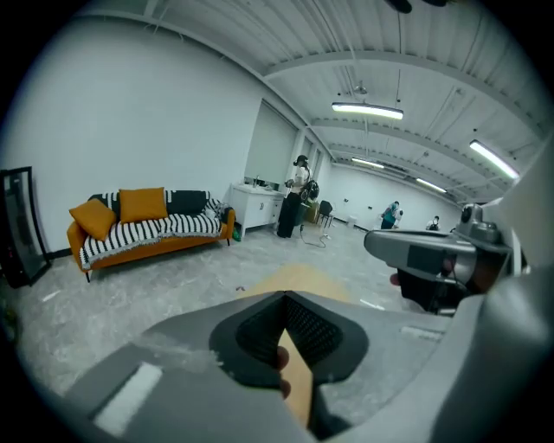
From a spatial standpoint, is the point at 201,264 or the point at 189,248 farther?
the point at 189,248

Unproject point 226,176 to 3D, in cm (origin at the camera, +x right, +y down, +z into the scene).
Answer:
(-89.5, -74.1, 194.1)

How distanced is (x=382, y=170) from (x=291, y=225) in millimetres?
4269

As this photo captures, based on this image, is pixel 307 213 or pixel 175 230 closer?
pixel 175 230

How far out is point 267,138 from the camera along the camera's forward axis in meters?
2.474

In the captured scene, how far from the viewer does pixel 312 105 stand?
2.216 meters

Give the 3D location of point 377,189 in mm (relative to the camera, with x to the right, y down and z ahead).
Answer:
(3710, -1286, 4331)

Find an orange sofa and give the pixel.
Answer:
(148, 228)

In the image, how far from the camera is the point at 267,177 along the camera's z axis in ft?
9.620

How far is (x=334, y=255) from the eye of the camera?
7.386 feet

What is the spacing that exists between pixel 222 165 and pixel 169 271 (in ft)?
5.210

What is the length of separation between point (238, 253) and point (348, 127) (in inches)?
135.87

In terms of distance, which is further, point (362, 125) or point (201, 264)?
point (362, 125)

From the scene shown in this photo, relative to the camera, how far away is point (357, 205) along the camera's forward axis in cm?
481.5

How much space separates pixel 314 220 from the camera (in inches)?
160.65

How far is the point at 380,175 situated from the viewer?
401.8 cm

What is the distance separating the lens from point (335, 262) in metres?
2.010

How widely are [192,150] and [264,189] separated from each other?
4.405 ft
